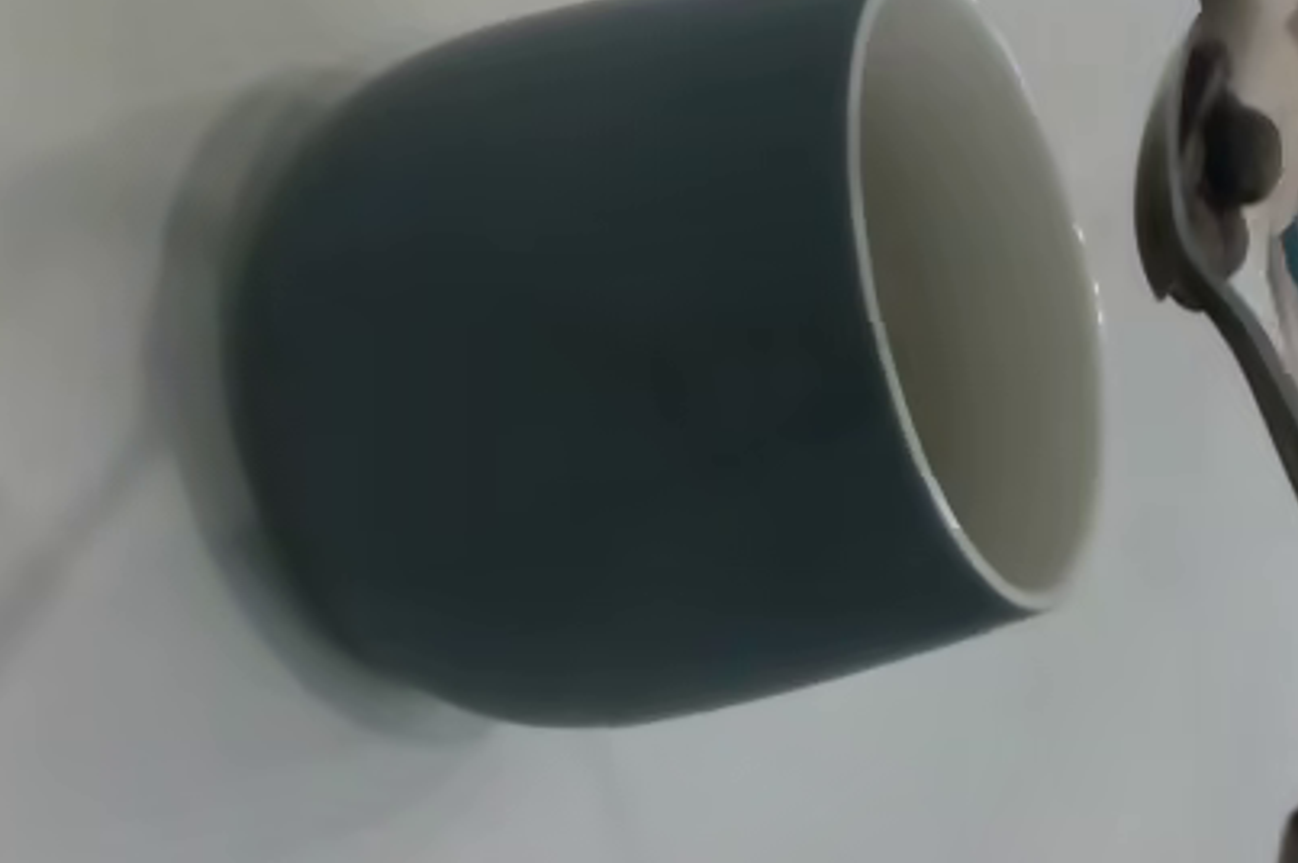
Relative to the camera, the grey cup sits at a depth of two hundred eleven millimetres.
